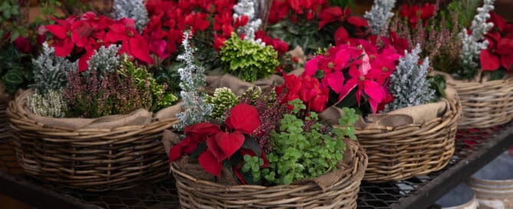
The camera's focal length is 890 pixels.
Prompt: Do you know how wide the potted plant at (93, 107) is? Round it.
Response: 0.4 m

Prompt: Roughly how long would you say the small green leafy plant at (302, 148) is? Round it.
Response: 0.2 m

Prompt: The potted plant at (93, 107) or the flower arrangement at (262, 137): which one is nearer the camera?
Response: the flower arrangement

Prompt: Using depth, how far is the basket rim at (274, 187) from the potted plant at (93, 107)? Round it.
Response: 0.6 m

